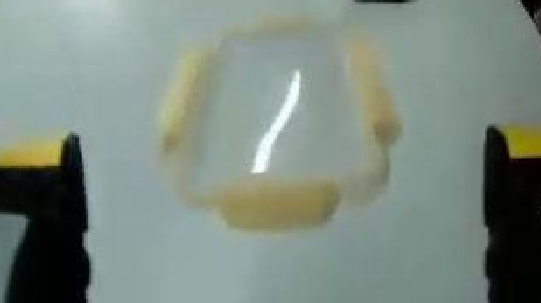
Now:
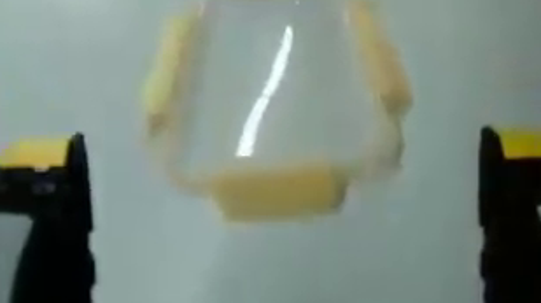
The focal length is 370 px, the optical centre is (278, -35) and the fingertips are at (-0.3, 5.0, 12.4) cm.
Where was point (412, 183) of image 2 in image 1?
[401, 201]
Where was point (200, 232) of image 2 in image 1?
[207, 242]
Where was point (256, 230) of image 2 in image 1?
[259, 241]
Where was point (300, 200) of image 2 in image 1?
[294, 216]
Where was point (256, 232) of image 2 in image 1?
[259, 242]
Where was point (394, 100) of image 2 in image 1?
[384, 129]
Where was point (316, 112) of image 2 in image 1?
[316, 140]
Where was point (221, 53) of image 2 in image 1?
[233, 86]
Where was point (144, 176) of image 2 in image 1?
[156, 190]
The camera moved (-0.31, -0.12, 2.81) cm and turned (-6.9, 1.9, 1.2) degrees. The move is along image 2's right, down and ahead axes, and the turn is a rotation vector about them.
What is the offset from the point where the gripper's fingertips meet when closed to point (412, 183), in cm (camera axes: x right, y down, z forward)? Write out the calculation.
In image 1: (401, 201)
Lens distortion: too large to triangulate
Estimated depth ≈ 15.6 cm
Right of the camera ≈ 6.8 cm
Down from the camera ≈ 11.1 cm
From the fingertips = (right, down, depth) - fingertips = (6.8, 11.1, 15.6) - (-0.3, 5.0, 12.4) = (7.1, 6.1, 3.2) cm
Between the fingers? no
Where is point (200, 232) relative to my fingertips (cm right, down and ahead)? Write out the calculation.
In image 1: (207, 242)
Lens distortion: too large to triangulate
Estimated depth ≈ 14.7 cm
Right of the camera ≈ -3.9 cm
Down from the camera ≈ 13.4 cm
From the fingertips = (right, down, depth) - fingertips = (-3.9, 13.4, 14.7) - (-0.3, 5.0, 12.4) = (-3.6, 8.4, 2.3) cm
Between the fingers? no
